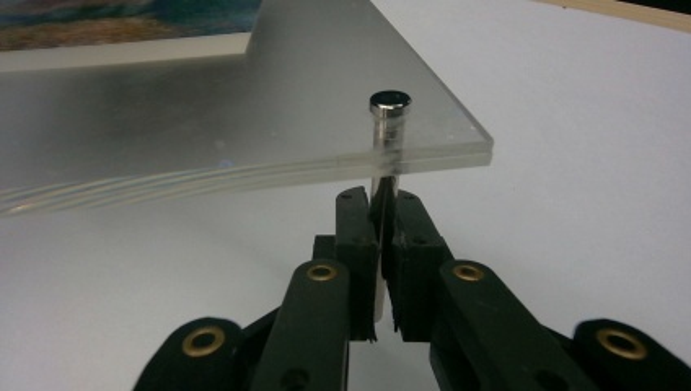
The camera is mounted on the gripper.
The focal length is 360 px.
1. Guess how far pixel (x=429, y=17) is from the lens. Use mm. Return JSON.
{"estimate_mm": 256}
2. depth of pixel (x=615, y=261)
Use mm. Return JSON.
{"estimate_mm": 134}
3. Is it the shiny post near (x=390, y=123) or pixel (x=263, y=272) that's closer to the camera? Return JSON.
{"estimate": "shiny post near (x=390, y=123)"}
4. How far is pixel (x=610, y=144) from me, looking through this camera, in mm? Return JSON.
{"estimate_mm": 172}
